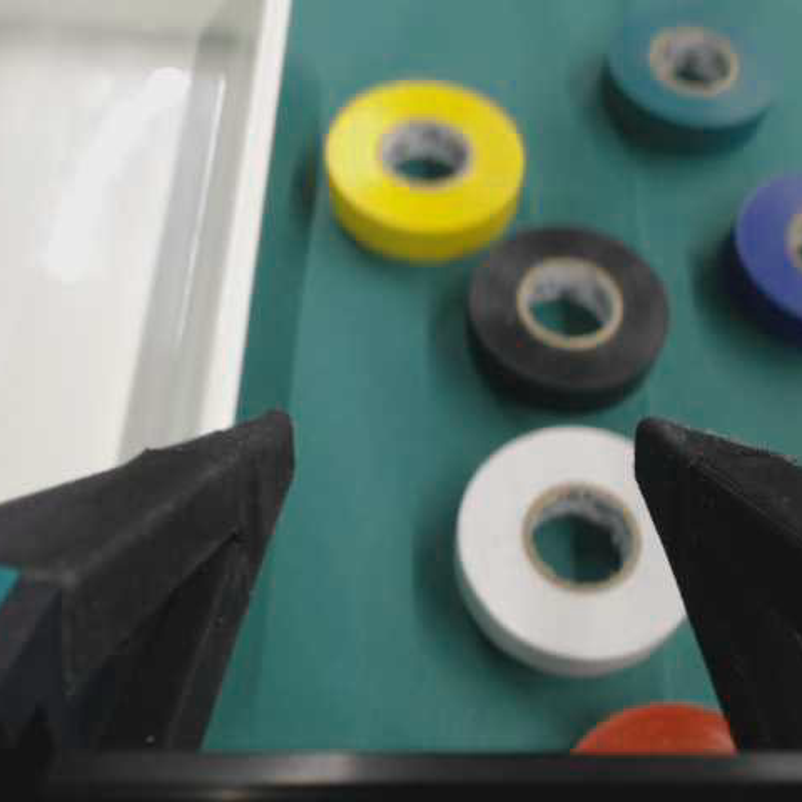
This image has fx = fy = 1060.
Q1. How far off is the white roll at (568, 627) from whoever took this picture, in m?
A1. approximately 0.311 m

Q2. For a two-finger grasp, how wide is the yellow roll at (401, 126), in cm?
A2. approximately 7.3 cm

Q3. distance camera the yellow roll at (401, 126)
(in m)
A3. approximately 0.408 m

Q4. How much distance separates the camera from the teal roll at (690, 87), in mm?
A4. approximately 435 mm

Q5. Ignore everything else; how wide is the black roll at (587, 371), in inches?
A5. approximately 2.8 in

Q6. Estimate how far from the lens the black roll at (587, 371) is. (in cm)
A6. approximately 35.8 cm

